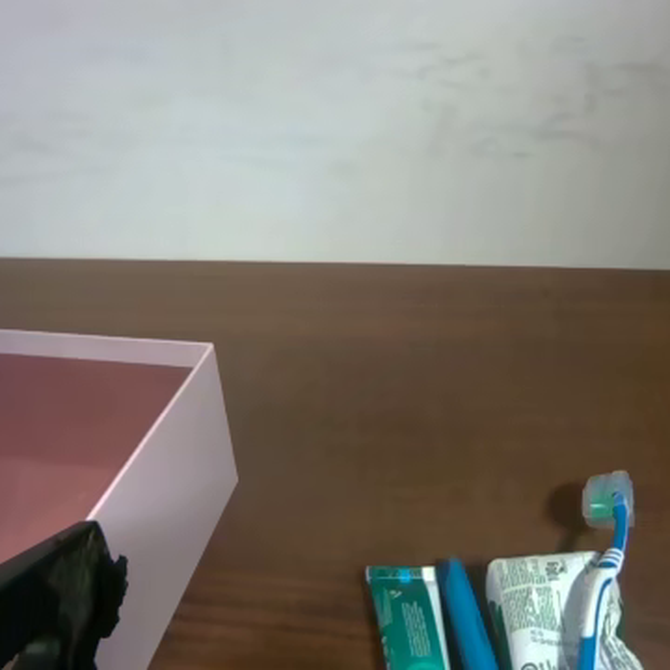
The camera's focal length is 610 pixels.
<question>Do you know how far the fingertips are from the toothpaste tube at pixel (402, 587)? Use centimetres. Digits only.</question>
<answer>19.8</answer>
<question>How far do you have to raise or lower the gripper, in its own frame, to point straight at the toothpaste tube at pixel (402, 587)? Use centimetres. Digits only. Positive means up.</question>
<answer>-14.9</answer>
